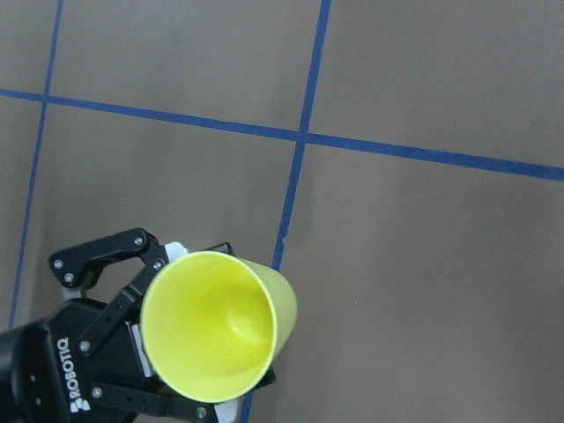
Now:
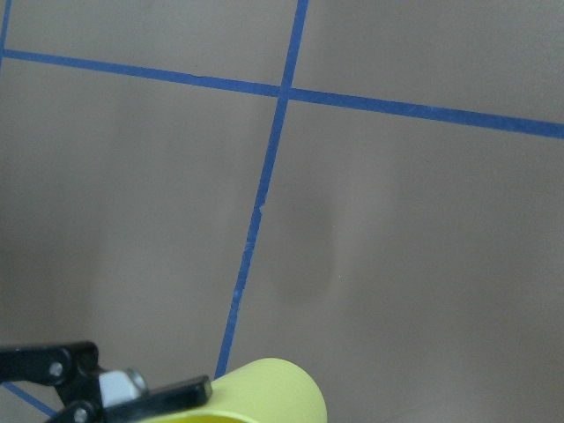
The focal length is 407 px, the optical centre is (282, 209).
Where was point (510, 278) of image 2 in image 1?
[509, 305]
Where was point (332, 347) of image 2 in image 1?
[350, 366]
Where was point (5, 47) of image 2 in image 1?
[49, 94]
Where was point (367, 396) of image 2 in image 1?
[383, 411]
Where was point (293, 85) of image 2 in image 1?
[309, 131]
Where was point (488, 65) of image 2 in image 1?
[483, 114]
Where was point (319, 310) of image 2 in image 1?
[337, 333]
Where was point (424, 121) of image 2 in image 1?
[427, 163]
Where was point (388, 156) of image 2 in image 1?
[396, 194]
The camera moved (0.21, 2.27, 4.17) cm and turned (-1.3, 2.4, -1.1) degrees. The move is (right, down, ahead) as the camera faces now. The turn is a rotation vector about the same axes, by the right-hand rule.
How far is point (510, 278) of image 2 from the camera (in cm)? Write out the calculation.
In image 1: (509, 305)
Lens distortion: small
Corrected for the turn = (509, 305) rotated by (1.3, -2.4, 1.1) degrees = (484, 297)
Parallax in x = 484 - 510 = -26 px
Pixels from centre = 484 - 282 = 202 px
Depth = (focal length * move right - pixels from centre * move ahead) / parallax = (407 * 0.21 - 202 * 4.17) / (-26) = (85.47 - 842.34) / (-26) = -756.87 / (-26) = 29.1 cm
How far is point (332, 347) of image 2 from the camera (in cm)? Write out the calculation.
In image 1: (350, 366)
Lens distortion: small
Corrected for the turn = (350, 366) rotated by (1.3, -2.4, 1.1) degrees = (329, 356)
Parallax in y = 356 - 347 = 9 px, too small to triangulate
Depth by eye ≈ 34.1 cm
